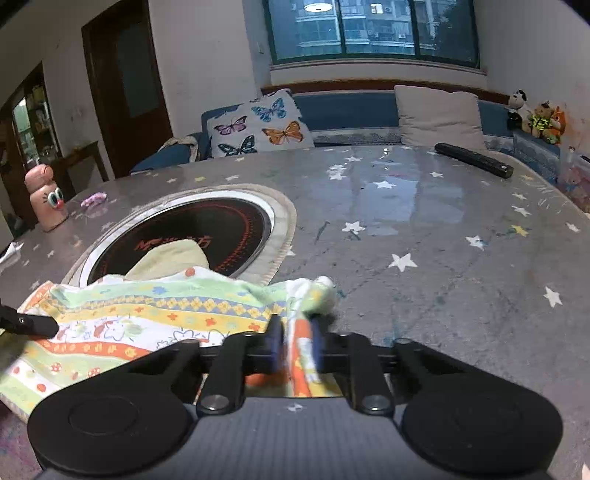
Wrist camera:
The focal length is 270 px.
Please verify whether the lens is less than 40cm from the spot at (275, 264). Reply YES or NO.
YES
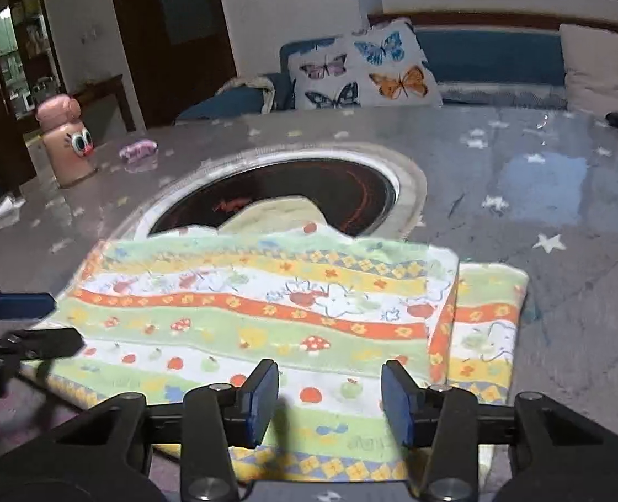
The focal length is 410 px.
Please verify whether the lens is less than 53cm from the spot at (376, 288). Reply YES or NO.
YES
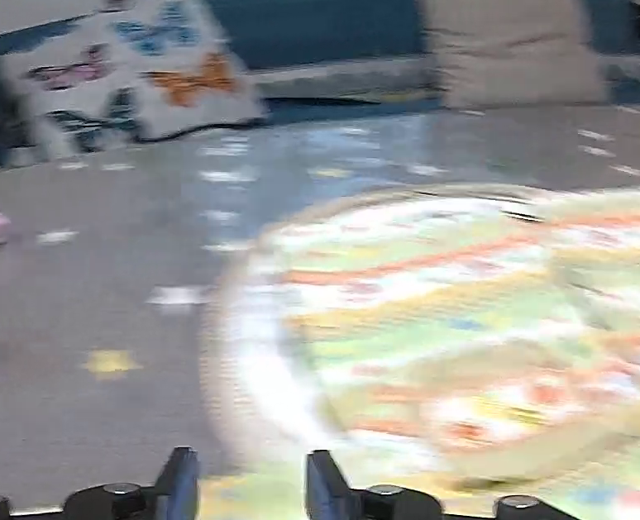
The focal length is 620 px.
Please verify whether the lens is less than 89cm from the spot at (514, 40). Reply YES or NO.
NO
